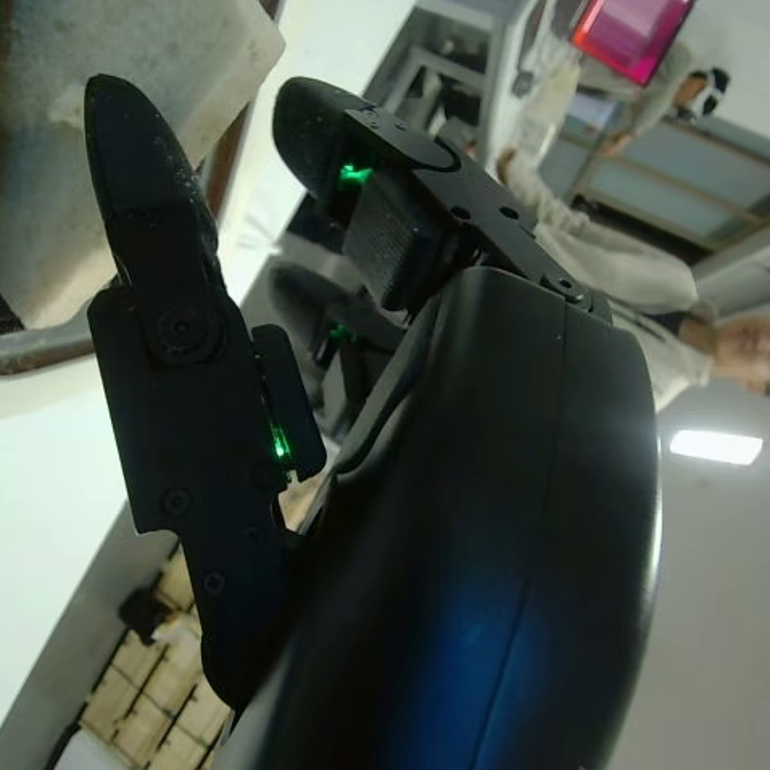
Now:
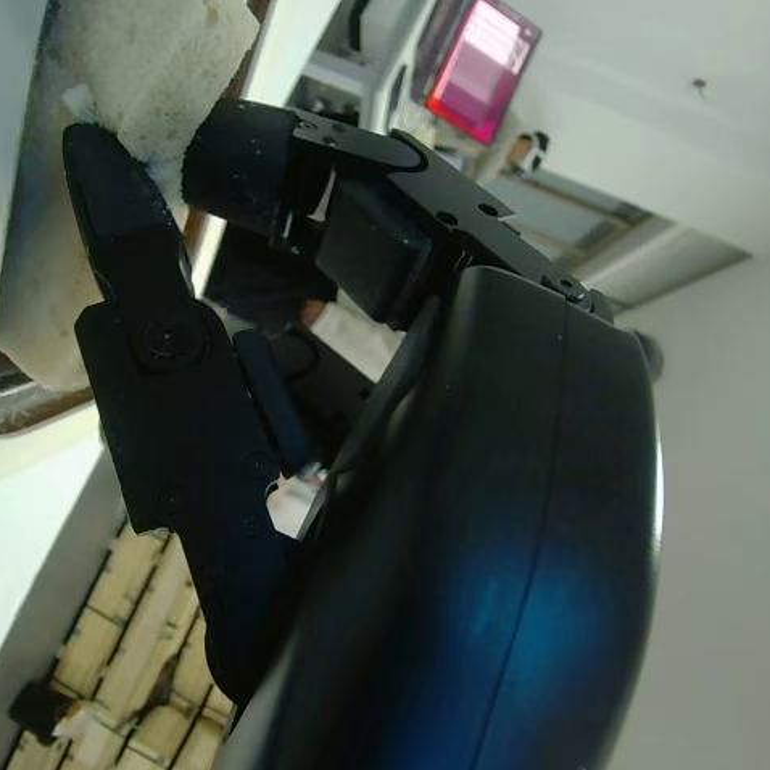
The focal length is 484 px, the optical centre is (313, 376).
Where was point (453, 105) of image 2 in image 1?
[605, 40]
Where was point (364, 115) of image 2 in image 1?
[493, 55]
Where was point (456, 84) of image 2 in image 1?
[611, 15]
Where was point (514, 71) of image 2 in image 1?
[684, 1]
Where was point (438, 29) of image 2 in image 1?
out of view
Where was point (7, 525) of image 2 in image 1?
[99, 453]
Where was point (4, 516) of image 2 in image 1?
[96, 444]
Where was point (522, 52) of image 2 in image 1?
out of view
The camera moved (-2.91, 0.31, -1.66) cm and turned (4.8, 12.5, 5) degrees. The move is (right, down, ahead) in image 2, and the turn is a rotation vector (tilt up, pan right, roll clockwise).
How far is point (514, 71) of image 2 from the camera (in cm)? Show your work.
In image 1: (684, 1)
Lens distortion: too large to triangulate
Depth ≈ 126.0 cm
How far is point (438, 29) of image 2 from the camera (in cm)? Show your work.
In image 1: out of view, so can't triangulate
Depth ≈ 120.2 cm
